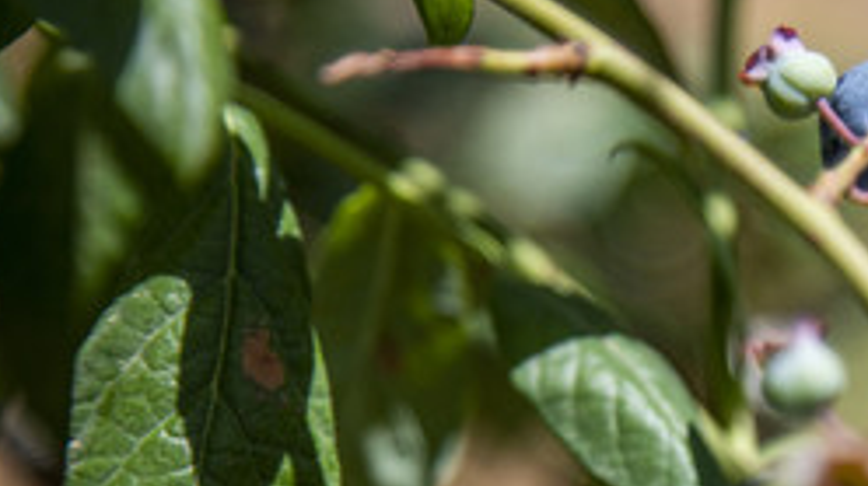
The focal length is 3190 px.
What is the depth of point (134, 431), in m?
0.282
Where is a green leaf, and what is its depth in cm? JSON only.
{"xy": [197, 452], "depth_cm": 28.3}
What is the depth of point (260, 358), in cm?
28.7
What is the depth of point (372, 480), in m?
0.347
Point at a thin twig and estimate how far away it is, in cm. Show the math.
Pixel: (463, 61)
Edges: (320, 71), (586, 57)
Size in pixels = √((586 − 320)² + (71 − 57)²) = 266 px
Physical size ≈ 2.3 cm
Distance from the camera = focal length × physical size / size in pixels = 3190 × 2.3 / 266 = 27.6 cm
